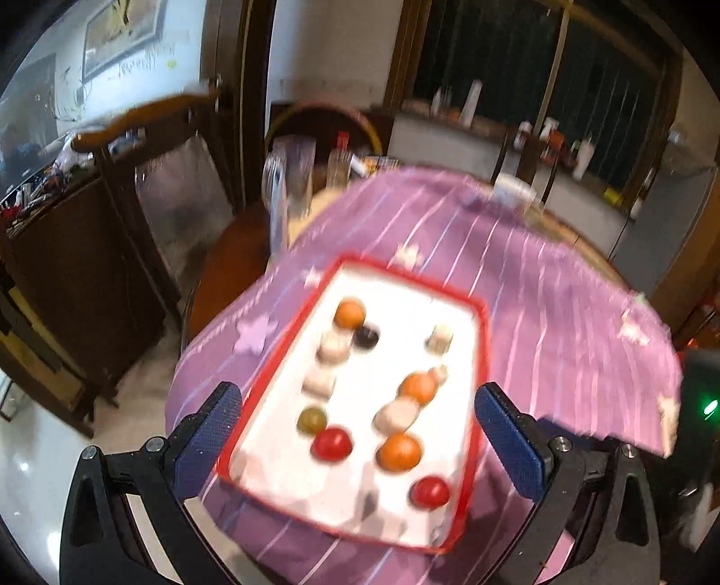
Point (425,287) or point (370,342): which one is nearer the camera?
Point (370,342).

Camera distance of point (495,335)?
Approx. 13.4 in.

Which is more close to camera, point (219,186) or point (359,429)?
Point (359,429).

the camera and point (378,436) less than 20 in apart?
Yes.

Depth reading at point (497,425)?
Approx. 3.3 in.

